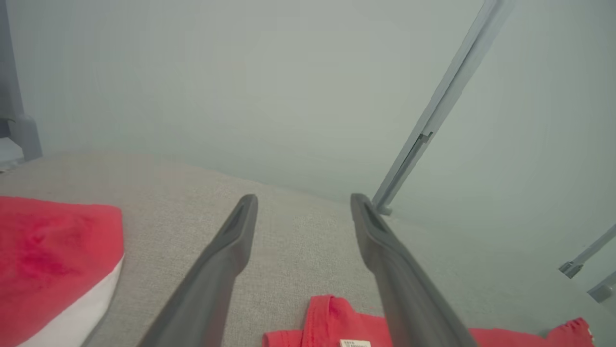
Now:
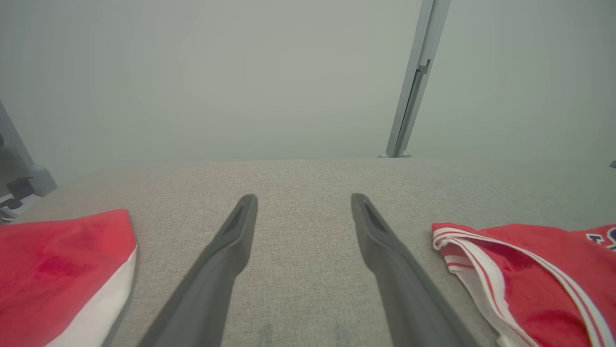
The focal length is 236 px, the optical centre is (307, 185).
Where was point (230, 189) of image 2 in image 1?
[225, 211]
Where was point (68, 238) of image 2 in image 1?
[59, 232]
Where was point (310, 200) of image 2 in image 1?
[298, 244]
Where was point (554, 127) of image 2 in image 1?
[522, 220]
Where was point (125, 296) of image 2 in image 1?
[103, 308]
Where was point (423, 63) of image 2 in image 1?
[426, 133]
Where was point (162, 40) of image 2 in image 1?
[196, 39]
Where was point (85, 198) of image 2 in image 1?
[76, 179]
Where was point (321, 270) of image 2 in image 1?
[296, 323]
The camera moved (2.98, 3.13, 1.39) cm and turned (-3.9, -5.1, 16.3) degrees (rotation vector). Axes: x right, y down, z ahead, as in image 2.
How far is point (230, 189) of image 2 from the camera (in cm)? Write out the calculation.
In image 1: (225, 211)
Lens distortion: small
Without the rotation = (225, 211) rotated by (3.9, 5.1, -16.3) degrees = (256, 213)
Parallax in x = 256 - 230 = 26 px
Pixels from centre = 256 - 307 = -51 px
Depth = (focal length * move right - pixels from centre * move ahead) / parallax = (236 * 2.98 - (-51) * 1.39) / 26 = (703.28 - (-70.89)) / 26 = 774.17 / 26 = 29.8 cm
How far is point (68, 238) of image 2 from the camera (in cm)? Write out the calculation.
In image 1: (59, 232)
Lens distortion: too large to triangulate
Estimated depth ≈ 17.5 cm
